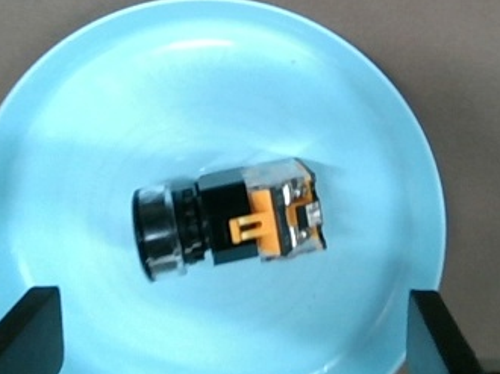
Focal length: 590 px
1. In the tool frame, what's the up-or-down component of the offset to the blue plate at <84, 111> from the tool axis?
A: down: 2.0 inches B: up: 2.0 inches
B
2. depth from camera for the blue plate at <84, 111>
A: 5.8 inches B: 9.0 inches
B
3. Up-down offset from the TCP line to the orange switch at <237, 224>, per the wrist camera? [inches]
Up: 0.6 inches.
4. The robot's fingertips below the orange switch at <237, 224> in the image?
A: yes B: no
A
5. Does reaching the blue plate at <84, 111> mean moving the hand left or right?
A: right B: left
B
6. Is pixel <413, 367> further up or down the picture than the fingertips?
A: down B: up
A
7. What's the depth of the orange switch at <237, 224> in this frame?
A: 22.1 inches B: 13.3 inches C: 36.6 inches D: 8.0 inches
D
